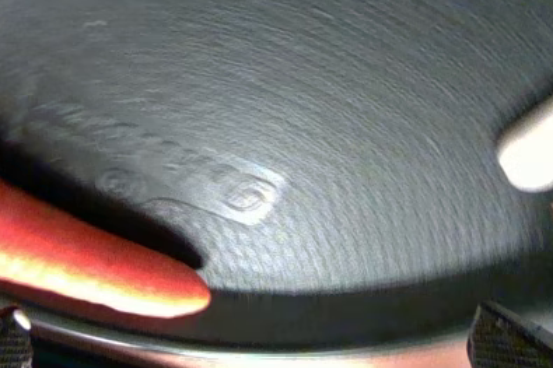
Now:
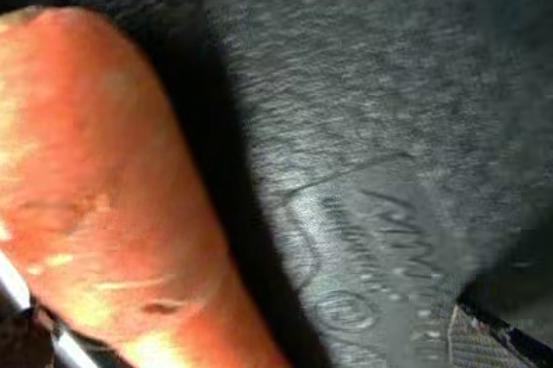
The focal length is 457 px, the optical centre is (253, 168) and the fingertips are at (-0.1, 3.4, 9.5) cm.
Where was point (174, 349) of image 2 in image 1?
out of view
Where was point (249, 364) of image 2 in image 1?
[55, 239]
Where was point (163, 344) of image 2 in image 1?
out of view
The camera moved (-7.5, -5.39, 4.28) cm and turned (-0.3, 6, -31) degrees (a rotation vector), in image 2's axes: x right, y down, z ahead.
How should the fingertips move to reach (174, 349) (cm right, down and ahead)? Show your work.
Match in image 1: out of view, so can't triangulate
Depth by eye ≈ 8.0 cm
Right of the camera = (x − centre x) × depth / focal length = (174 − 253) × 8.0 / 457 = -1.4 cm
Down from the camera = (y − centre y) × depth / focal length = (349 − 168) × 8.0 / 457 = 3.2 cm
From the fingertips = (right, down, depth) − fingertips = (-1.4, 3.2, 8.0) − (-0.1, 3.4, 9.5) = (-1.3, -0.2, -1.5) cm
Between the fingers? yes
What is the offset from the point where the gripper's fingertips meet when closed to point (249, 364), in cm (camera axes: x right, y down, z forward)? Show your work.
Match in image 1: (55, 239)
Lens distortion: small
With the camera's turn undone = (55, 239) rotated by (0.3, -6, 31) degrees = (-11, 109)
Shift in x = -11 − 249 = -260 px
Pixels from centre = -11 − 253 = -264 px
Depth = (focal length × move right − pixels from centre × move ahead) / shift = (457 × (-7.5) − (-264) × 4.28) / (-260) = (-3427.5 − (-1129.92)) / (-260) = -2297.58 / (-260) = 8.8 cm
Right of the camera = (x − centre x) × depth / focal length = (249 − 253) × 8.8 / 457 = -0.1 cm
Down from the camera = (y − centre y) × depth / focal length = (364 − 168) × 8.8 / 457 = 3.8 cm
From the fingertips = (right, down, depth) − fingertips = (-0.1, 3.8, 8.8) − (-0.1, 3.4, 9.5) = (0.0, 0.4, -0.7) cm
Between the fingers? yes
